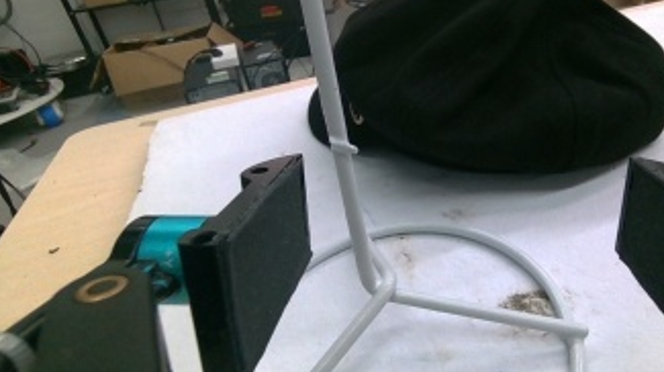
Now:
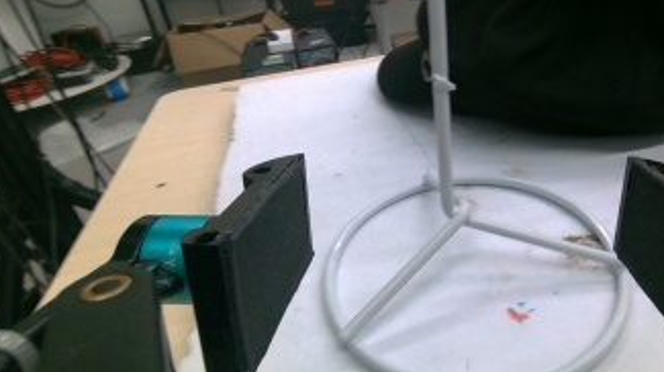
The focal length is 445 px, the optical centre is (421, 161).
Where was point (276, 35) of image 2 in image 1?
[220, 51]
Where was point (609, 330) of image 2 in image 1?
out of view
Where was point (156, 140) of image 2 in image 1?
[56, 191]
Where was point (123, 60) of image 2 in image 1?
[54, 83]
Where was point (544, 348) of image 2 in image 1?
out of view
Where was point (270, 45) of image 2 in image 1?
[214, 62]
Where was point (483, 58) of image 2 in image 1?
[412, 88]
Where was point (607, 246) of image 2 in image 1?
[557, 305]
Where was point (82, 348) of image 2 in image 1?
on the gripper
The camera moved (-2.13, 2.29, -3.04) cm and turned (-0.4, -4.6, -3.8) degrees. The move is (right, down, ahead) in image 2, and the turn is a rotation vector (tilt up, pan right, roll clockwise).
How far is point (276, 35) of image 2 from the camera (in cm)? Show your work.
Same point in image 1: (220, 51)
Lens distortion: small
Without the rotation = (220, 51) rotated by (0.4, 4.6, 3.8) degrees = (269, 40)
Parallax in x = 269 - 276 = -7 px, too small to triangulate
Estimated depth ≈ 169.1 cm
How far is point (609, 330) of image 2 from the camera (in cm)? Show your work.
Same point in image 1: out of view, so can't triangulate
Estimated depth ≈ 17.3 cm
